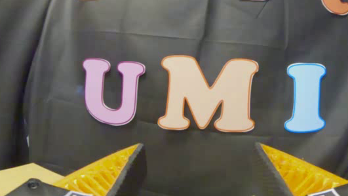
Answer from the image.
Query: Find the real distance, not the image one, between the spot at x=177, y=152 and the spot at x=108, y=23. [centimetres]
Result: 66.0cm
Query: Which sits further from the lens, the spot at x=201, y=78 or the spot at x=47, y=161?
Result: the spot at x=47, y=161
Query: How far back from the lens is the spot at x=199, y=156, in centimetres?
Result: 76.4cm
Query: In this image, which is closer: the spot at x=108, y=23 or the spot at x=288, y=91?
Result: the spot at x=288, y=91
